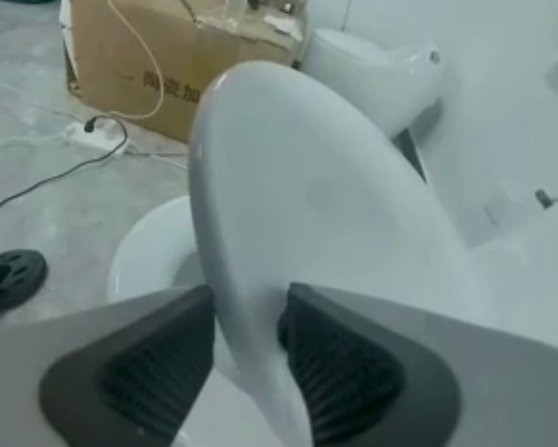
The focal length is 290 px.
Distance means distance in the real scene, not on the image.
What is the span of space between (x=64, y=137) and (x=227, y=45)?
64.1 centimetres

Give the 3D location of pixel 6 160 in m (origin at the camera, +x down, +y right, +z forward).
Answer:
(-0.148, -0.851, 0.666)

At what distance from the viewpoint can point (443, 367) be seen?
62mm

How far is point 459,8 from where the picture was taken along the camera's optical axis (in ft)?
3.972

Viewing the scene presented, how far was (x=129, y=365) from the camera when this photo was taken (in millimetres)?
66

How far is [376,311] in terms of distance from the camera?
90 mm

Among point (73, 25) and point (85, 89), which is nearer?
point (73, 25)

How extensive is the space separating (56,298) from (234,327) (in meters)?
0.700

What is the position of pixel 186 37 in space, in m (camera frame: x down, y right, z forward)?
(-0.533, -0.265, 0.692)

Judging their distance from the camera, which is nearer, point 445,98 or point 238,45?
point 238,45

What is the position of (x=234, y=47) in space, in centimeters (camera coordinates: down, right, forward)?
(-50.3, -12.1, 71.6)

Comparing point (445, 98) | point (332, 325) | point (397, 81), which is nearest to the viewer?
point (332, 325)

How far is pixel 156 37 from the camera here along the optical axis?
69.0 centimetres

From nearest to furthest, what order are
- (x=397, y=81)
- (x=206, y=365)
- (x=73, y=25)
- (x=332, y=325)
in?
(x=332, y=325), (x=206, y=365), (x=73, y=25), (x=397, y=81)

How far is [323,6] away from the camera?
4.628 feet

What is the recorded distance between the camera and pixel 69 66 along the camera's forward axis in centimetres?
80.9

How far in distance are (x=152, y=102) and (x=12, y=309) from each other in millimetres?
741

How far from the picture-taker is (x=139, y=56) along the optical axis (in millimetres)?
737

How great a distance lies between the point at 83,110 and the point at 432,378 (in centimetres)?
121.6

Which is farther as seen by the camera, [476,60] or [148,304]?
[476,60]

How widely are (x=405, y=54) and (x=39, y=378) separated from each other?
1.418m

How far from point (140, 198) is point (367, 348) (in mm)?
849

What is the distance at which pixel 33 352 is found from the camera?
5.5 cm
